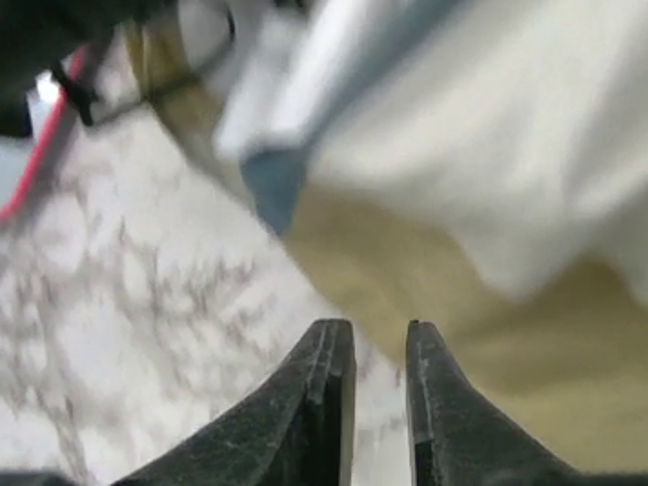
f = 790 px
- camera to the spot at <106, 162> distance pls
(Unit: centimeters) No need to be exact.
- 58 cm
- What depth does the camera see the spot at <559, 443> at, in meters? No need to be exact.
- 0.28 m
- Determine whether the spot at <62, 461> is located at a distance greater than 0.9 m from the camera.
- no
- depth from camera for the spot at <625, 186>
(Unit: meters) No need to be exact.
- 0.19 m
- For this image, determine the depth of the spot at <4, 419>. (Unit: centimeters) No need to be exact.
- 56 cm
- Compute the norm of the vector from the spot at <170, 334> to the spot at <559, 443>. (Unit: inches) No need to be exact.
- 10 in
